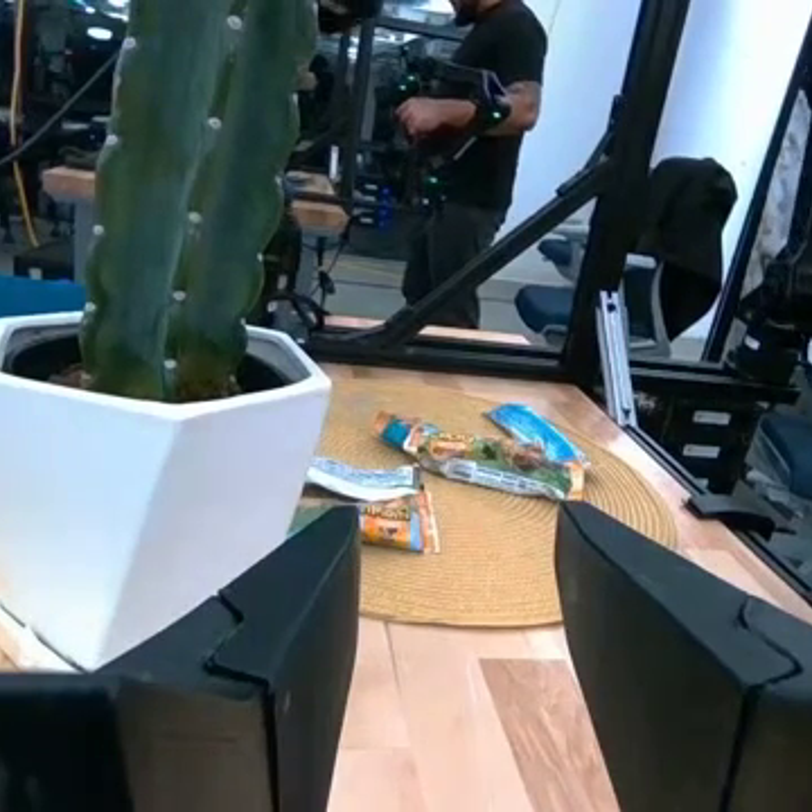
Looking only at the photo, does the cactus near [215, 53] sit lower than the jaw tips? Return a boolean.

False.

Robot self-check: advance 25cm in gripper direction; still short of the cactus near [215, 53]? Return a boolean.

false

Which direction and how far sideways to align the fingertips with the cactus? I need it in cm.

For the cactus: 7.2cm left.

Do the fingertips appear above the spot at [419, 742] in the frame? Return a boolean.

True.

